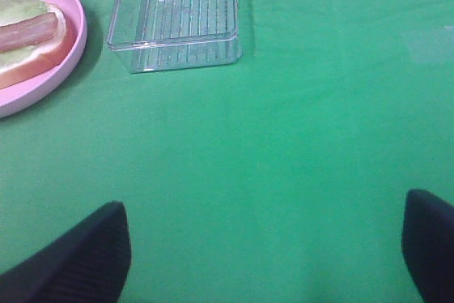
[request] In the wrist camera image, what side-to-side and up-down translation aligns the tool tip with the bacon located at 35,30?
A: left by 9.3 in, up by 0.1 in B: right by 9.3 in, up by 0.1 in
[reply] A
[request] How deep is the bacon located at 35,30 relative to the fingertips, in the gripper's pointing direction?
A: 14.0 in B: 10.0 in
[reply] A
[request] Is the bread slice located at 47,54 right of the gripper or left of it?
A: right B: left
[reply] B
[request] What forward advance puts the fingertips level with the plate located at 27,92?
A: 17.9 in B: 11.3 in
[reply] B
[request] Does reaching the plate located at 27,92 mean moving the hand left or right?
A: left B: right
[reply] A
